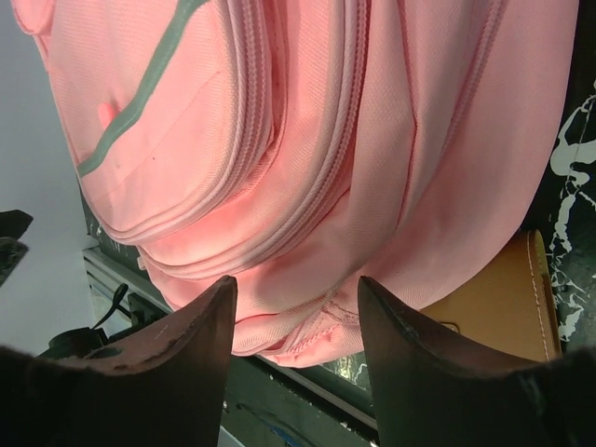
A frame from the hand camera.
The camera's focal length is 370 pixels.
The distance between the lens and the surface at (90, 155) is 9.3 in.
Between the surface at (3, 328) and the surface at (488, 142), the one that lies farther from the camera is the surface at (3, 328).
Measured from the camera, the surface at (513, 67) is 4.7 in away.
The z-distance from the camera to the surface at (213, 225) is 6.2 in.
Weighing the surface at (344, 309) against the surface at (303, 357) for camera distance, the nearer is the surface at (344, 309).
The actual distance between the surface at (488, 142) and the surface at (90, 155) is close to 9.1 in.
The real-world distance between the surface at (303, 357) and the surface at (213, 225) is approximately 3.4 in.
The distance from the surface at (344, 309) to the surface at (3, 328) is 27.7 in.
